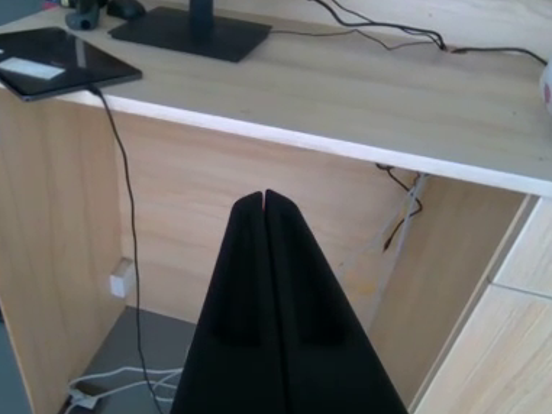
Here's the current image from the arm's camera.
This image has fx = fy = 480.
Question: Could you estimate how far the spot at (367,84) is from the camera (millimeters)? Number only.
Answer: 710

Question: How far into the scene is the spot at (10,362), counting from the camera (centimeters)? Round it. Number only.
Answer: 131

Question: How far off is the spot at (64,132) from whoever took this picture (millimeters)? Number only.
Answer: 953

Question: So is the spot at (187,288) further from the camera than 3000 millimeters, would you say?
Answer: no

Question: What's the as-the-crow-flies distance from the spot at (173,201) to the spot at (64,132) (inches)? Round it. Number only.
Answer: 14

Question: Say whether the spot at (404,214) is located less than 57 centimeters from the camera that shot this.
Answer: no

